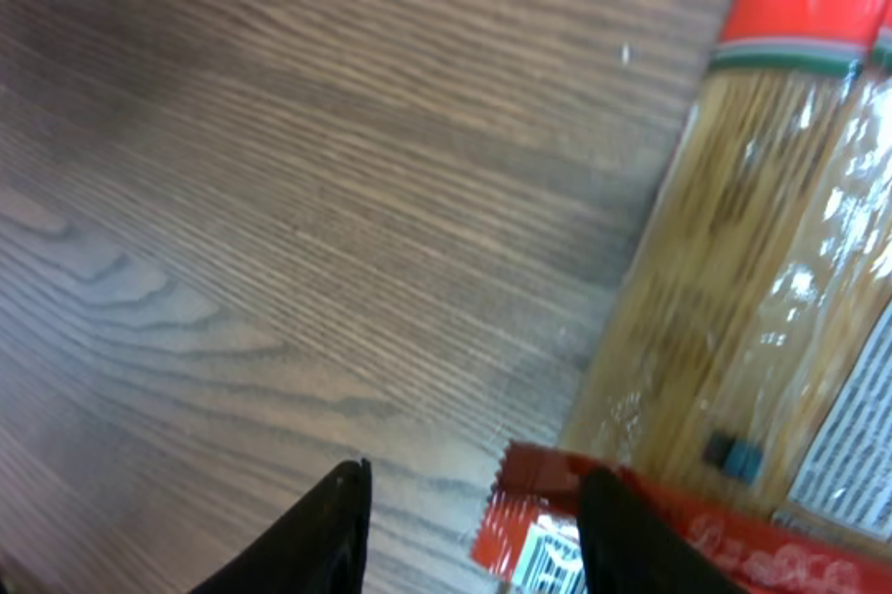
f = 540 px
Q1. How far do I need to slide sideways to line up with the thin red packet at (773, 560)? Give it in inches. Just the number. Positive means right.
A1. 2.2

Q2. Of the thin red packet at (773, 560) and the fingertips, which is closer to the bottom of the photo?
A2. the thin red packet at (773, 560)

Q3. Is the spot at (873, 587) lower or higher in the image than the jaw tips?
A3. lower

